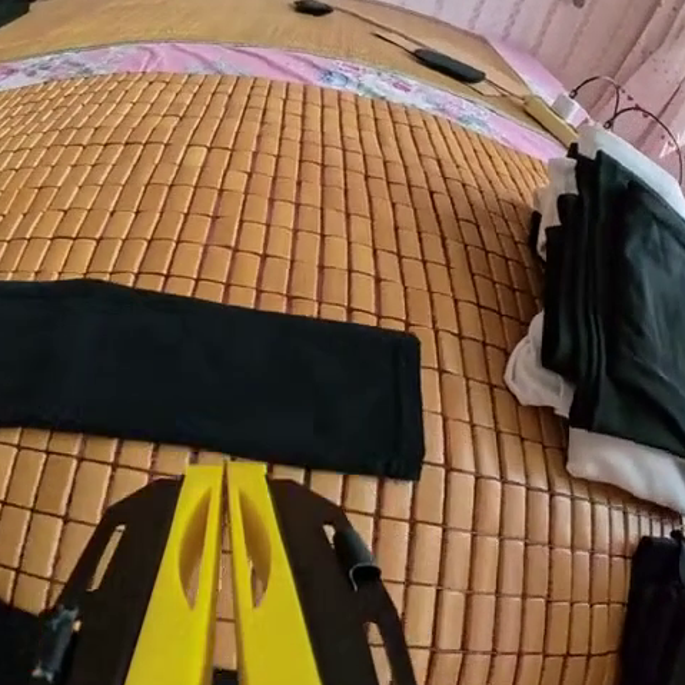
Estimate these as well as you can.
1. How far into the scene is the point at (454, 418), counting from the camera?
Approx. 0.275 m
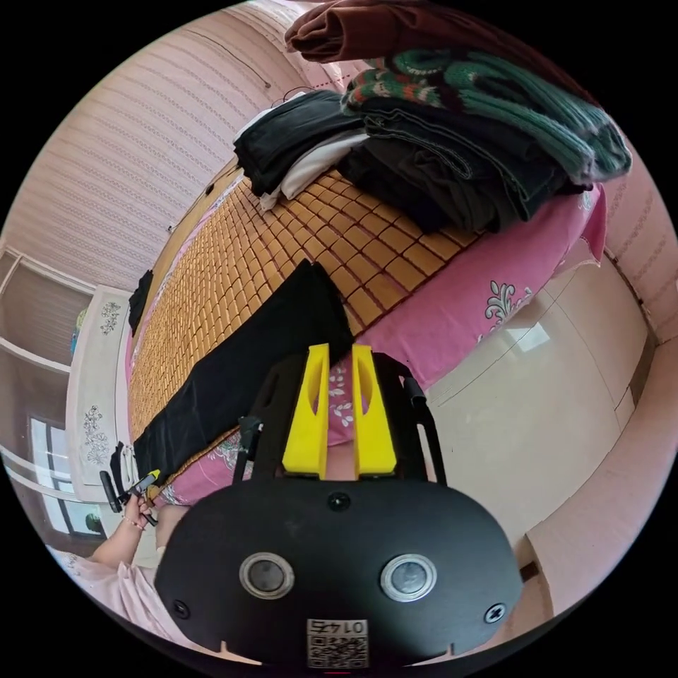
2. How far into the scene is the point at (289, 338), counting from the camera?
Approx. 0.193 m
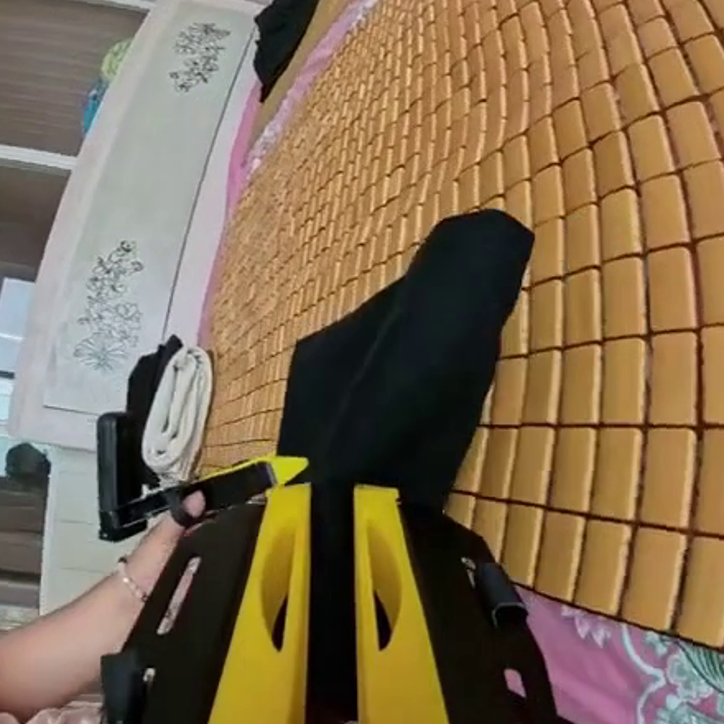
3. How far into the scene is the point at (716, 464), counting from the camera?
Approx. 0.134 m
